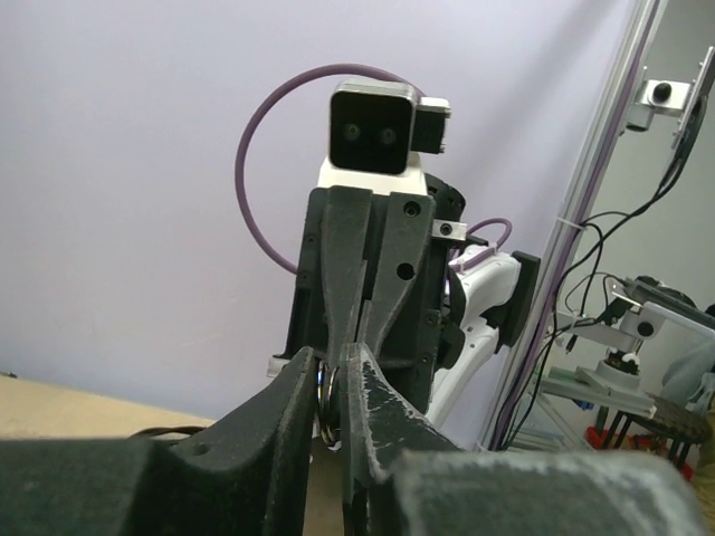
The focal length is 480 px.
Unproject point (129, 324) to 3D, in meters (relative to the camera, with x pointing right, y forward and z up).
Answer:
(-0.345, 0.722, -0.085)

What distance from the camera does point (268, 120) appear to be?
2.206 ft

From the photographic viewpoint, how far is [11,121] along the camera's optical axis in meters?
0.650

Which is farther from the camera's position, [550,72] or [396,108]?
[550,72]

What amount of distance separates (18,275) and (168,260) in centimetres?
21.6

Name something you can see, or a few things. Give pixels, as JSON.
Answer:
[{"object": "keyring", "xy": [325, 399]}]

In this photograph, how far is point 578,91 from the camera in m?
0.703

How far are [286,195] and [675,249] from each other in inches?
102.34

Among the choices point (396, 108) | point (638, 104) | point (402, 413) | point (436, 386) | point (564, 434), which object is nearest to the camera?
point (402, 413)

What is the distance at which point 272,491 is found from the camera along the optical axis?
2.63 inches

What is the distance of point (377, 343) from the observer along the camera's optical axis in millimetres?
171

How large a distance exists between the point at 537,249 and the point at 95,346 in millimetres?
698

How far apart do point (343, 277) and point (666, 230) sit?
112.89 inches

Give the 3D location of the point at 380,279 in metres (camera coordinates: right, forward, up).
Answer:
(0.009, 0.195, -0.005)

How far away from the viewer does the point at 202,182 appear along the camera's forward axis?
68.8cm

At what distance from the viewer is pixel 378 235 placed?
21.4 centimetres

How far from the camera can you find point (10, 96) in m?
0.643

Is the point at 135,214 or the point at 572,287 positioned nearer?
the point at 135,214
